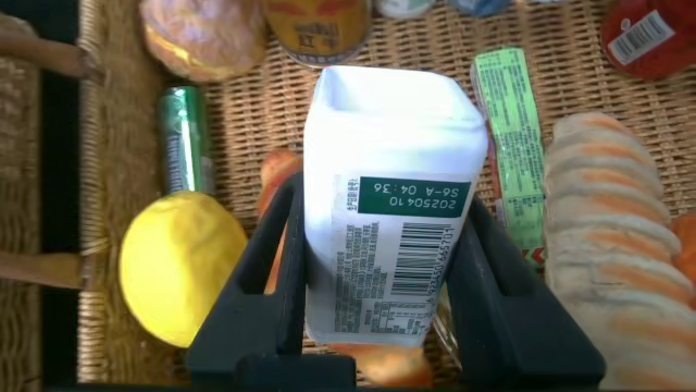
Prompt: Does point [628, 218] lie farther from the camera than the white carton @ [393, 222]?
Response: yes

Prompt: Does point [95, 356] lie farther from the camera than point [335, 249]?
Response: yes

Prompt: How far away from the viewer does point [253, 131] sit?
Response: 24.5 centimetres

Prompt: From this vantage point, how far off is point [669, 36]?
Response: 19.2 centimetres

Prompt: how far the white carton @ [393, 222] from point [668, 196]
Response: 22.0 centimetres

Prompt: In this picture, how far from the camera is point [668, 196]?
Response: 21.6 centimetres

